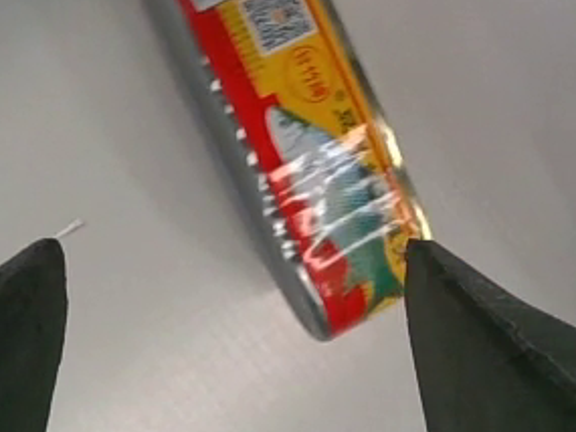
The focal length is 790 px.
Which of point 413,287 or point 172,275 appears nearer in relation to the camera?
point 413,287

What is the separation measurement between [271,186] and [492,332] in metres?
0.137

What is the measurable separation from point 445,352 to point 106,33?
0.198 meters

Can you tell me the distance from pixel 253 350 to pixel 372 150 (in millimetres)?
108

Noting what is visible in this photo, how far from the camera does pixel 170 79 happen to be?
0.935 ft

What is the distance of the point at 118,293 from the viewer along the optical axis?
0.291m

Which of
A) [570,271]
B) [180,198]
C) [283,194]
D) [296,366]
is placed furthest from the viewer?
[570,271]

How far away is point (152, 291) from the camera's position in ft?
0.966

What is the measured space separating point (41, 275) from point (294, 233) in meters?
0.117

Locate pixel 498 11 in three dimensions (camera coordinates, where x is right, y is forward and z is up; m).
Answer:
(0.086, 0.322, 0.084)

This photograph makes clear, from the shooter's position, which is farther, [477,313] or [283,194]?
[283,194]

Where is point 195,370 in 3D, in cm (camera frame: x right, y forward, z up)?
(-3.6, 30.4, -5.9)

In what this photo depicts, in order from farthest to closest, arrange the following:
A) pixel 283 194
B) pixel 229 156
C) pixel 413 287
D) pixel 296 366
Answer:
1. pixel 296 366
2. pixel 229 156
3. pixel 283 194
4. pixel 413 287

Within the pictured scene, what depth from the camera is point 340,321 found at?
10.03 inches

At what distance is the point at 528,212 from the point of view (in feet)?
1.111

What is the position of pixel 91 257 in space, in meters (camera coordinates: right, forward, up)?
(-0.072, 0.286, -0.015)

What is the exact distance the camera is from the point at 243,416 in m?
0.312

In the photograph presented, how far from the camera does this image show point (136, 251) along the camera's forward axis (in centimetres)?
29.1

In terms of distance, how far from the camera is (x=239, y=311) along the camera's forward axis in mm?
306

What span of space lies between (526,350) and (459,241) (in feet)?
0.788

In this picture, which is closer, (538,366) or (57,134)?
(538,366)

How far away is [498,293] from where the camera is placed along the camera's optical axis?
0.116 m

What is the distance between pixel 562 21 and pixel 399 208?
0.469 ft
